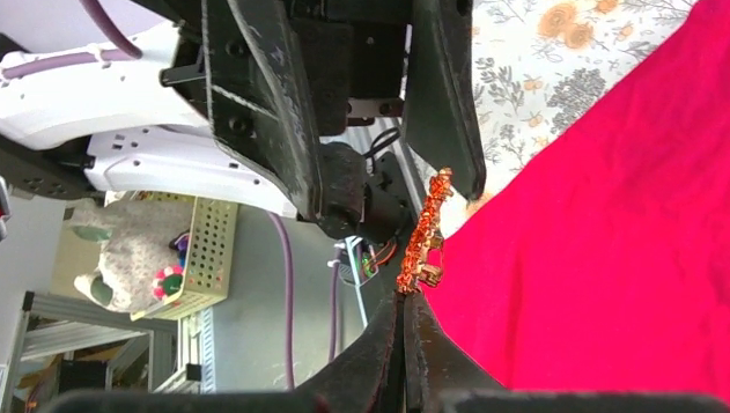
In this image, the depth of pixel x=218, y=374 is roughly 80.5 centimeters.
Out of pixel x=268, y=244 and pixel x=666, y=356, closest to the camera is pixel x=666, y=356.
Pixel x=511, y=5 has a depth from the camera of 59.6 centimeters.
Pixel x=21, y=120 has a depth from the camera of 40.1 centimeters.
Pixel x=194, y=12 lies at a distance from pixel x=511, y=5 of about 43.2 centimeters.
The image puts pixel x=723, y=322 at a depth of 32.8 centimeters.
